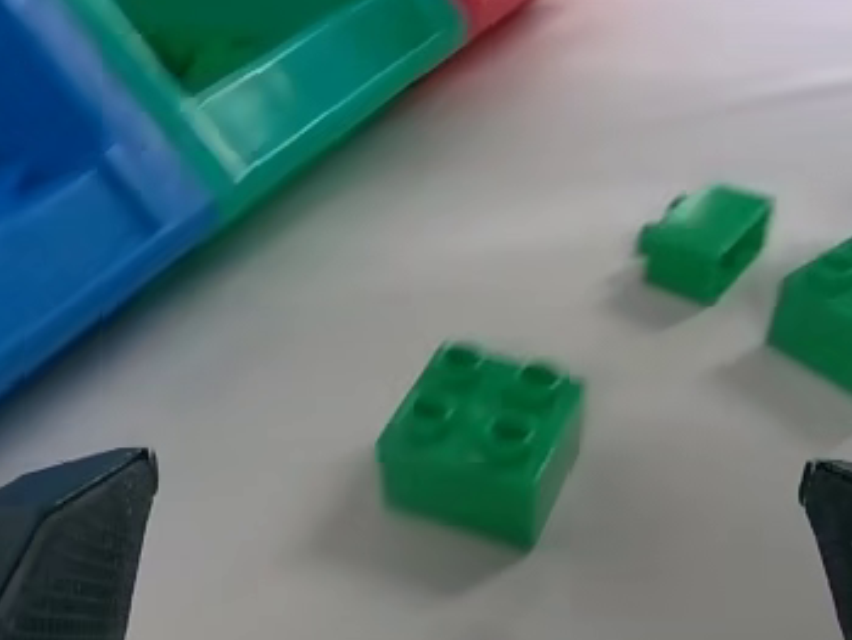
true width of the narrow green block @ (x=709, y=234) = 0.032 metres
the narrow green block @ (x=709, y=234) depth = 0.232 metres
